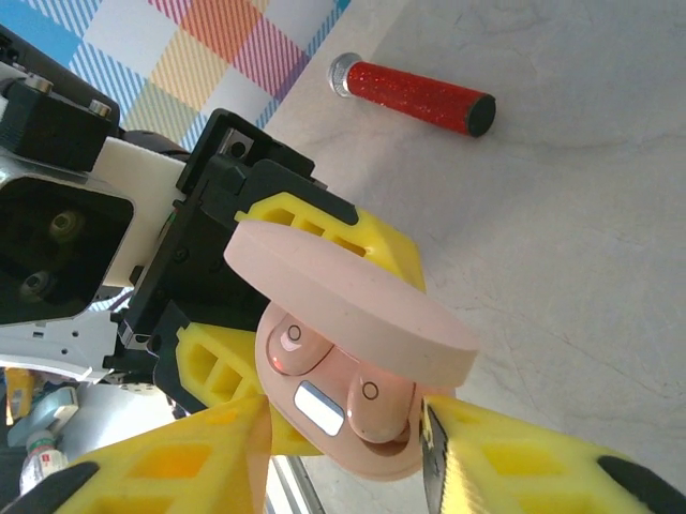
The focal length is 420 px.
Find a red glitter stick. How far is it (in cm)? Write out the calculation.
Location: (413, 93)
Edges: (405, 114), (417, 75)
Size in the image = √((417 − 405)² + (114 − 75)²) = 41 px
Actual size ≈ 3.9 cm
Distance from the camera = focal length × actual size / size in the image = 420 × 3.9 / 41 = 40.0 cm
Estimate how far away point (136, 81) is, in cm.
59.5
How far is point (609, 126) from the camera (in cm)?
31.9
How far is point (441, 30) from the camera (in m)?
0.471
